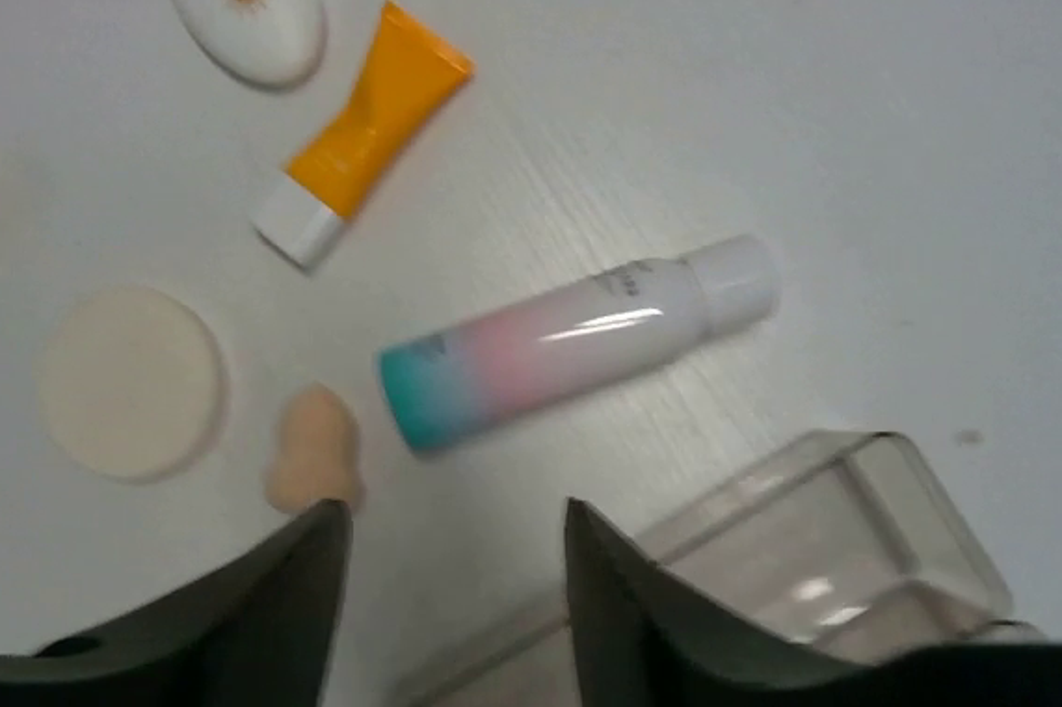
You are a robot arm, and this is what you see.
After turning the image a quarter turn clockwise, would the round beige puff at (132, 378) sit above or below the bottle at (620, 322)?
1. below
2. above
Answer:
2
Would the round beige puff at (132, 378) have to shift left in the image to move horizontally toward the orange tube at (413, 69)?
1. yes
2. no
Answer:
2
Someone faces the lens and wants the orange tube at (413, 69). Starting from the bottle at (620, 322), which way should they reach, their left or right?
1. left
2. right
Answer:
2
